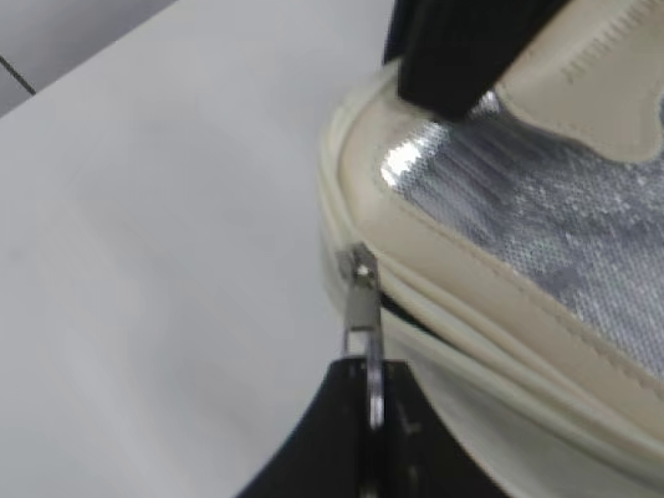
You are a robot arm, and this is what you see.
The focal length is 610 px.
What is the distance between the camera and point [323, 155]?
15.7 centimetres

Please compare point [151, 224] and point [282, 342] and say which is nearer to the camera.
Point [282, 342]

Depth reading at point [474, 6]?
13.6 centimetres

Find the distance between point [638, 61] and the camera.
15.1 centimetres

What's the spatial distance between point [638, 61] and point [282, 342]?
19.1 centimetres

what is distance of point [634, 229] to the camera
13.6 centimetres

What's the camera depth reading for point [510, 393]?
12.7 centimetres

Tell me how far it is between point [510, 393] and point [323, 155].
7.3 centimetres

